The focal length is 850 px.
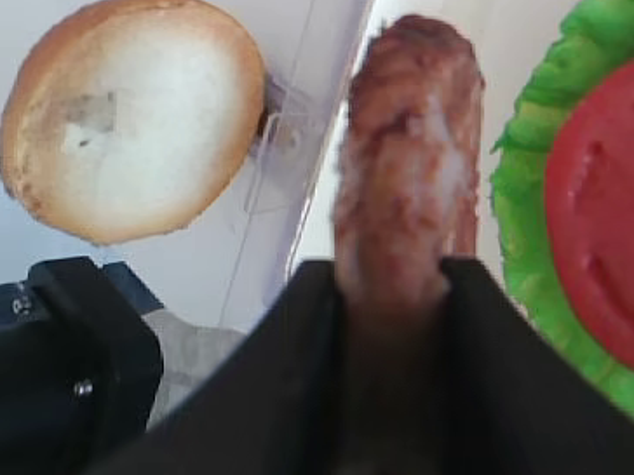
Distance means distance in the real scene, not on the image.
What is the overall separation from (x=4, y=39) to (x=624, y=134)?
1.392 ft

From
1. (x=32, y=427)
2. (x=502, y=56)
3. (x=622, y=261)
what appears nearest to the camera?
(x=622, y=261)

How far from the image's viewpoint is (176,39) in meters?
0.294

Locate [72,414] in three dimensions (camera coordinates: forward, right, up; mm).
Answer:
(448, -119, -86)

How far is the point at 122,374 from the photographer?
44.1 centimetres

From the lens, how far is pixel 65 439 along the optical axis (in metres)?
0.452

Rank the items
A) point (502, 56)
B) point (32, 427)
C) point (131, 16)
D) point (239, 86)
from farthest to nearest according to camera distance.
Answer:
point (32, 427) > point (239, 86) > point (131, 16) > point (502, 56)

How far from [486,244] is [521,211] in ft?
0.133

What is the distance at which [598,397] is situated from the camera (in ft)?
0.272

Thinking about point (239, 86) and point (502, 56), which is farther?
point (239, 86)

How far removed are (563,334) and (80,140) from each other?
0.168 meters

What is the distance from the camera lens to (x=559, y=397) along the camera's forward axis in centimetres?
8.3

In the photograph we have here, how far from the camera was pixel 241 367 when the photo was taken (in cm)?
9.1

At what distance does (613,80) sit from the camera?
19.8 centimetres

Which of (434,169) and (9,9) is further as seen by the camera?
(9,9)

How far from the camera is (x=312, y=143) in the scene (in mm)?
316

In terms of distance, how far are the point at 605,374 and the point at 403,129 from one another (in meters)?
0.134

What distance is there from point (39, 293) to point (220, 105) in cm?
21.3

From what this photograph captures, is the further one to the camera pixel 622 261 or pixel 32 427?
pixel 32 427

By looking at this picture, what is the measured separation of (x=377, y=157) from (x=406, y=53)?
0.056ft

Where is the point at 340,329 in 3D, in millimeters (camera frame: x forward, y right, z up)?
(107, 3, -11)

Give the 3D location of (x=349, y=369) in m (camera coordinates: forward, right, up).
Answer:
(0.109, 0.004, -0.016)

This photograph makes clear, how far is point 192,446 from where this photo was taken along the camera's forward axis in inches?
3.02
